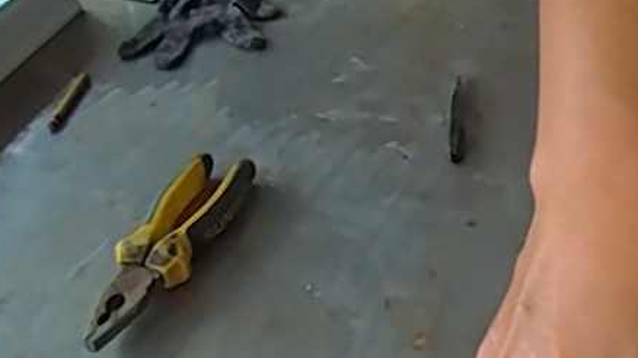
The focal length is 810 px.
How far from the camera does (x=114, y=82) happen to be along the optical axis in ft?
2.53

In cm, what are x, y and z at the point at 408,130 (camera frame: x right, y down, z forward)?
(7.4, -4.0, 67.1)

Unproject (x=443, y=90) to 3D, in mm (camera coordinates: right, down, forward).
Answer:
(109, -77, 709)

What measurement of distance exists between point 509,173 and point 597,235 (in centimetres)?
29.2

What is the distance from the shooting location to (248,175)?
0.61 m

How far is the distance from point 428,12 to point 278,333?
449mm

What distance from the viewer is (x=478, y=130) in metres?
0.65

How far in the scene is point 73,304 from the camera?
54.4cm

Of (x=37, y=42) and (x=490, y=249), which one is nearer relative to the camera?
(x=490, y=249)

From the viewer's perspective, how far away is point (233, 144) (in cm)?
67.0

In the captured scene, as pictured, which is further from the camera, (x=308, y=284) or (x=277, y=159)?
(x=277, y=159)

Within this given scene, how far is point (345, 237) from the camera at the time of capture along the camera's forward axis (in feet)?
1.86

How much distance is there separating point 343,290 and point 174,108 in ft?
0.93

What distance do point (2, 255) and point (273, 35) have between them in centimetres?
35.7

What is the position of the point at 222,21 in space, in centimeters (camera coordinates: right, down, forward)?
(-10.0, -16.4, 84.5)

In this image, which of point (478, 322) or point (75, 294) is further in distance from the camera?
point (75, 294)

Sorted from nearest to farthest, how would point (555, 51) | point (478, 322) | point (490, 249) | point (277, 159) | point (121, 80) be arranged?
point (555, 51)
point (478, 322)
point (490, 249)
point (277, 159)
point (121, 80)

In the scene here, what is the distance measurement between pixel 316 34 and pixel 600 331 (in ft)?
1.86

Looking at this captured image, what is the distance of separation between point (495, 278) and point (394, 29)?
36.7 cm

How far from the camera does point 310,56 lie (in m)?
0.78

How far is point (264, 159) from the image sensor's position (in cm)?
64.6

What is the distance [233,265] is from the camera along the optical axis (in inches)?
22.00

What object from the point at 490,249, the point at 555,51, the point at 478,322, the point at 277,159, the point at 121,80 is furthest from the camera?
the point at 121,80
